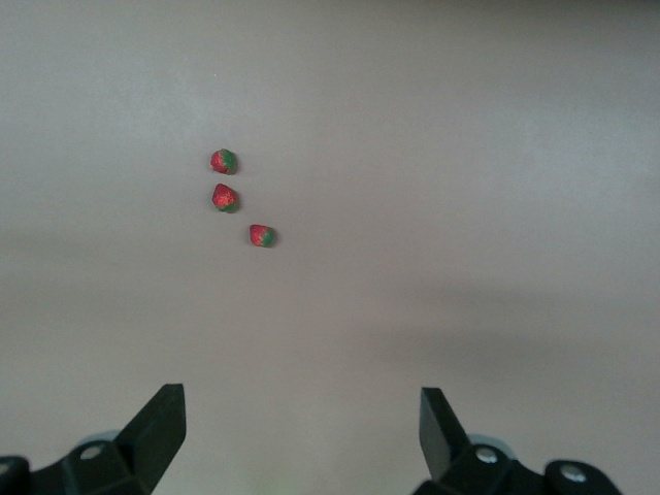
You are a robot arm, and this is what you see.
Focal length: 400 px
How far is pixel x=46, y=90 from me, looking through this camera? approximately 21.5 inches
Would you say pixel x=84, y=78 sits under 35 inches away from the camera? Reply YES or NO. YES
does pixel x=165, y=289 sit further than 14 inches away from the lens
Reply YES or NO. YES
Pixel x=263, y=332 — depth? approximately 24.1 inches
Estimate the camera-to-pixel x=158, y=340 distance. approximately 24.1 inches
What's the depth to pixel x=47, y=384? approximately 24.6 inches
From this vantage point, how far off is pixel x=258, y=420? approximately 25.2 inches
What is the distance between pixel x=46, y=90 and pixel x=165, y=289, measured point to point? approximately 12.6 inches
